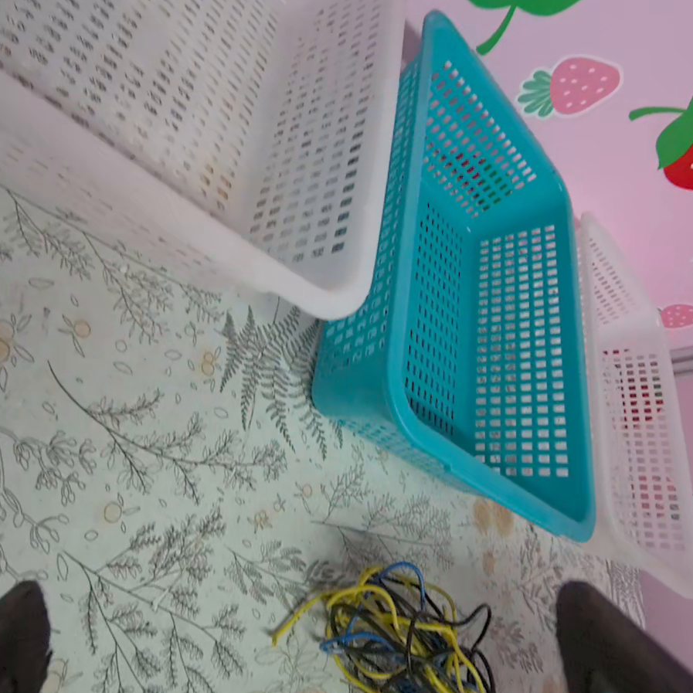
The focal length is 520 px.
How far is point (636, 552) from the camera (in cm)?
45.2
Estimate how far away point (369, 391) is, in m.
0.30
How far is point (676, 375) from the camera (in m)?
0.87
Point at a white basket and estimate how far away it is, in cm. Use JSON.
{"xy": [644, 484], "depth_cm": 63.1}
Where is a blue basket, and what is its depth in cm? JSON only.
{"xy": [453, 368], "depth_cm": 51.1}
